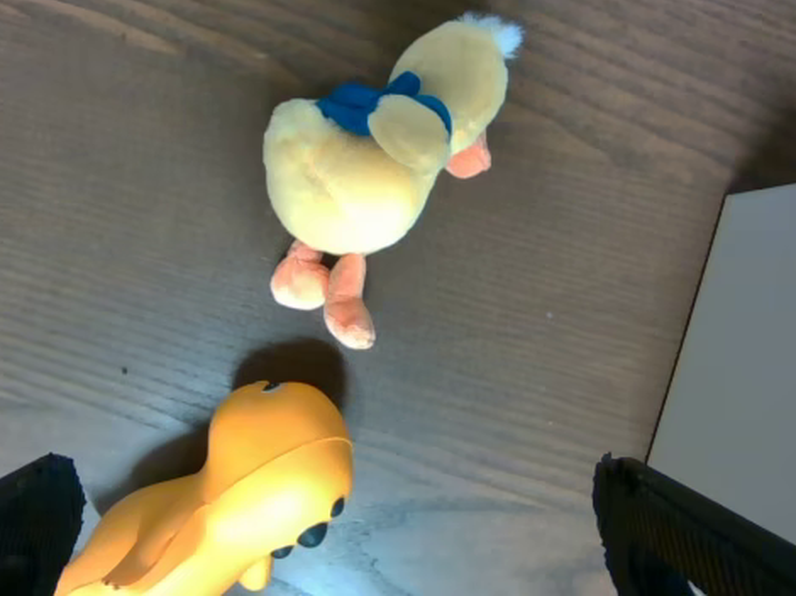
Would you say the end effector should go up or down, in its camera view, to point directly at the yellow soft toy at [364, 144]?
[A] up
[B] down
A
Should the jaws be shifted right to match up with the yellow soft toy at [364, 144]?
[A] No
[B] Yes
B
From where this photo was taken, how far away is the yellow soft toy at [364, 144]?
[A] 29.0 centimetres
[B] 40.6 centimetres
[C] 14.7 centimetres
[D] 20.7 centimetres
D
